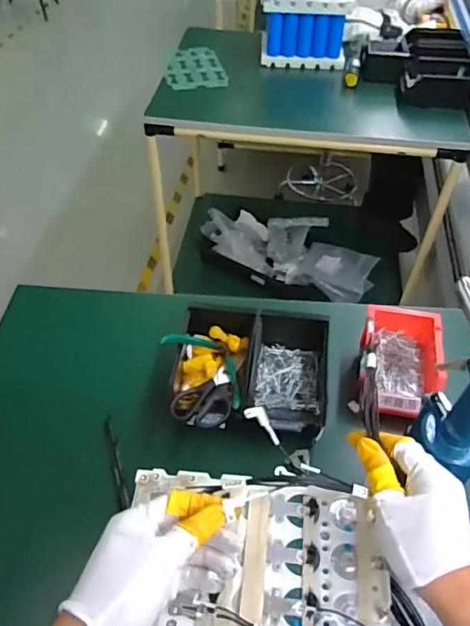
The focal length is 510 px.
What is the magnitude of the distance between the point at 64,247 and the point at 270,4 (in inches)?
59.99

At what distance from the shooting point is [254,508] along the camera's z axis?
475 mm

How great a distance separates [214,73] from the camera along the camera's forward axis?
1.586 meters

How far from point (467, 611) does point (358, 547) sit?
123 millimetres

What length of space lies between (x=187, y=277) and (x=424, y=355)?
1.390 m

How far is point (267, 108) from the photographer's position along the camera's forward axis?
1.722 metres

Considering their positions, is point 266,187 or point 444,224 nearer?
point 444,224

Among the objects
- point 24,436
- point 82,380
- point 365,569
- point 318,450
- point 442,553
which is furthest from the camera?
point 82,380

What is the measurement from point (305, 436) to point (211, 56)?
1.399 metres

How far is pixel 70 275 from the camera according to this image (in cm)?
259.3

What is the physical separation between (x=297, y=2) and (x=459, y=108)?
21.53 inches

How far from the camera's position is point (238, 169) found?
2854mm

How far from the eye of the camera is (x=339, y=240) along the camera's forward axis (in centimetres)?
231.4

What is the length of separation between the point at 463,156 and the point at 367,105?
1.304 ft

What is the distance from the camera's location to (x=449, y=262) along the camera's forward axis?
1.689 m

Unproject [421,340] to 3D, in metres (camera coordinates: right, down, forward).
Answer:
(0.292, 0.045, 0.789)

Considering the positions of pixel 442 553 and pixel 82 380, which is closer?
pixel 442 553

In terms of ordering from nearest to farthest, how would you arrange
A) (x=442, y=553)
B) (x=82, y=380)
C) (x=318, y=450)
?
(x=442, y=553) → (x=318, y=450) → (x=82, y=380)

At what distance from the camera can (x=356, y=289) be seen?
5.968ft

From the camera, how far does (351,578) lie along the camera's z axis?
433 millimetres

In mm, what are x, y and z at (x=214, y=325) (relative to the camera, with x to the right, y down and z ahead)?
(-31, 22, 785)

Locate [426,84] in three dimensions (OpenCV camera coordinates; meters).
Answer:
(0.528, -0.620, 1.442)

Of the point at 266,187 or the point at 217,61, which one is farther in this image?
the point at 266,187
